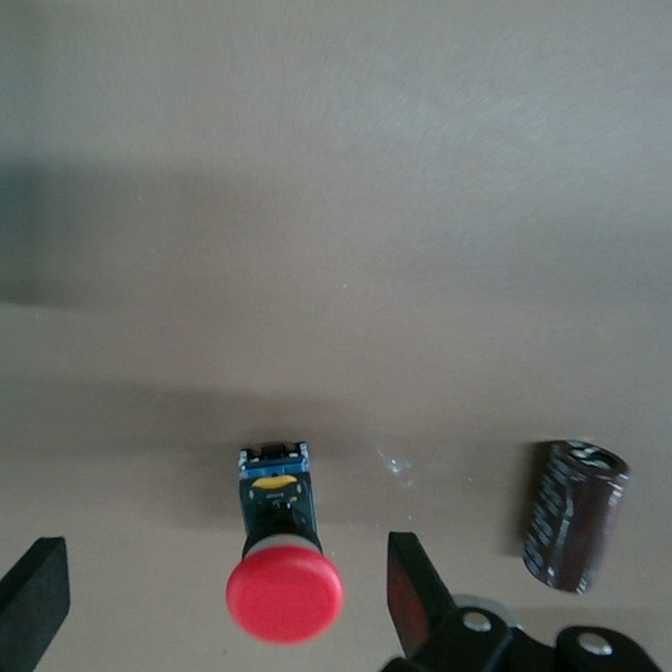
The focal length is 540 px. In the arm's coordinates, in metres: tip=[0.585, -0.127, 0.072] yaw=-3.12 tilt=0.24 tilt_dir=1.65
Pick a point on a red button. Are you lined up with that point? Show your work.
Red button: at (282, 594)
Going straight down, the gripper lands at: (238, 426)
Gap right in the picture ≈ 0.016 m
Gap up in the picture ≈ -0.019 m
Picture right, in the arm's axes = (cos(yaw), sin(yaw)) = (cos(-3.12), sin(-3.12)) = (-1.000, -0.022)
Picture up, in the arm's axes = (-sin(yaw), cos(yaw)) = (0.022, -1.000)
Move = gap right × picture right + gap up × picture up = 0.016 × (-1.000, -0.022) + (-0.019) × (0.022, -1.000) = (-0.016, 0.019) m
Goal = tip + move = (0.585, -0.127) + (-0.016, 0.019) = (0.569, -0.108) m
Distance to move = √((-0.016)² + 0.019²) = 0.025 m
Lined up (within 0.02 m)? 0.025 ≥ 0.02, so no
